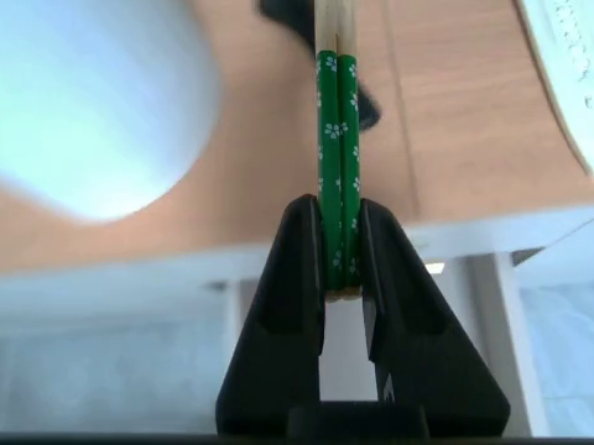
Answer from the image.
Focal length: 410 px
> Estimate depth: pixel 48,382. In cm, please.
112.4
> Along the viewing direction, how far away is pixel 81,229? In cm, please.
28.3
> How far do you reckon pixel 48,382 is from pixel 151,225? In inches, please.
44.2
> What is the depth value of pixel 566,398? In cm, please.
81.5
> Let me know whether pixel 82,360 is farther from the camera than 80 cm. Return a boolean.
True
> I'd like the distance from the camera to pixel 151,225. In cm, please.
27.2
